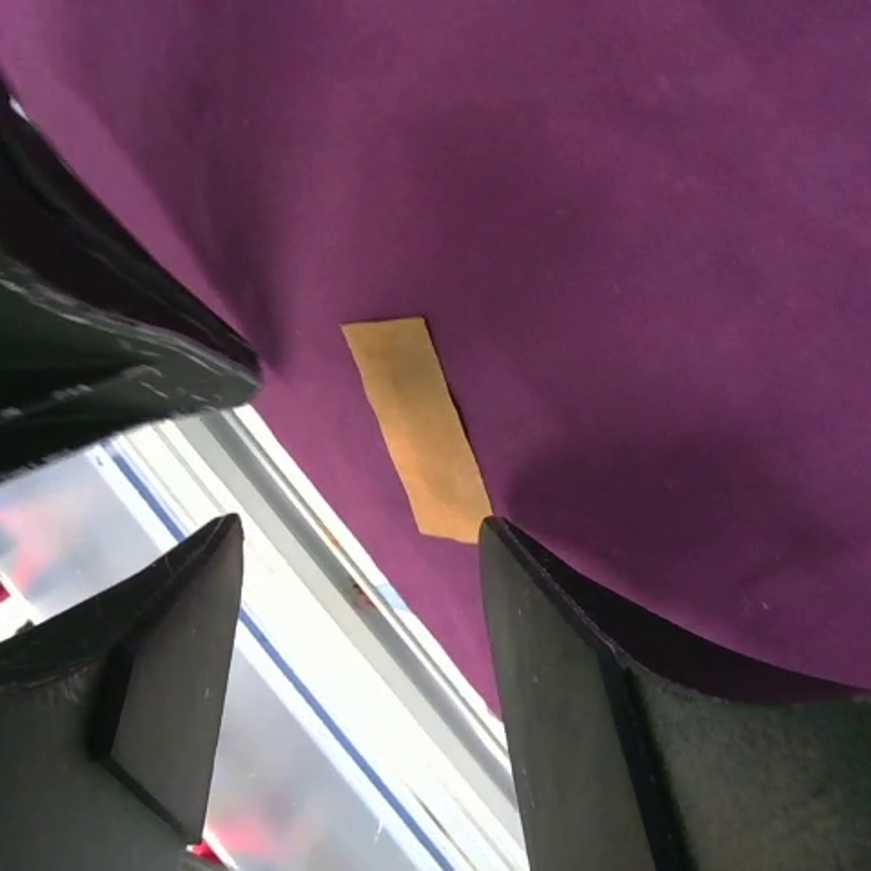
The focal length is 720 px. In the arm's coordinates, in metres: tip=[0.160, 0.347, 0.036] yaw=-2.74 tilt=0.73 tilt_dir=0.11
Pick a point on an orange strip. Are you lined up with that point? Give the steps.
Orange strip: pixel (394, 352)
Where the gripper would land if lowered vertically: (431, 472)
Gap right in the picture ~ -0.011 m
Gap up in the picture ~ 0.028 m
Picture right, in the arm's axes = (cos(yaw), sin(yaw)) = (cos(-2.74), sin(-2.74)) = (-0.920, -0.391)
Picture up, in the arm's axes = (-sin(yaw), cos(yaw)) = (0.391, -0.920)
Move = gap right * picture right + gap up * picture up = -0.011 * (-0.920, -0.391) + 0.028 * (0.391, -0.920) = (0.021, -0.021) m
Goal = tip + move = (0.160, 0.347) + (0.021, -0.021) = (0.181, 0.326) m
Length of the move = sqrt(0.021**2 + (-0.021)**2) = 0.030 m
Lined up (within 0.02 m)? 0.030 >= 0.02, so no
